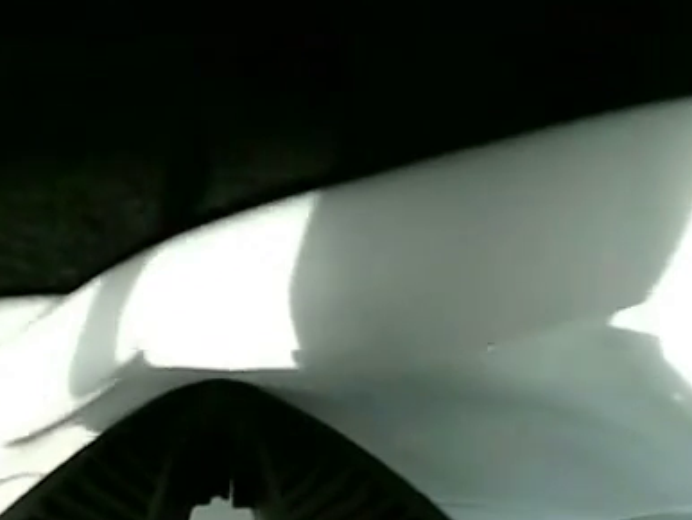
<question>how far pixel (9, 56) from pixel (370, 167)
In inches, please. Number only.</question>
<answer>2</answer>
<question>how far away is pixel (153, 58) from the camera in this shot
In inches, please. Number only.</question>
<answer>3</answer>
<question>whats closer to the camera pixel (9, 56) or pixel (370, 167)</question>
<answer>pixel (9, 56)</answer>
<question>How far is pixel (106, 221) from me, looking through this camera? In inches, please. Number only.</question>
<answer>4</answer>
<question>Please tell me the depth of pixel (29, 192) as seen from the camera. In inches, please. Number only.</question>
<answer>4</answer>
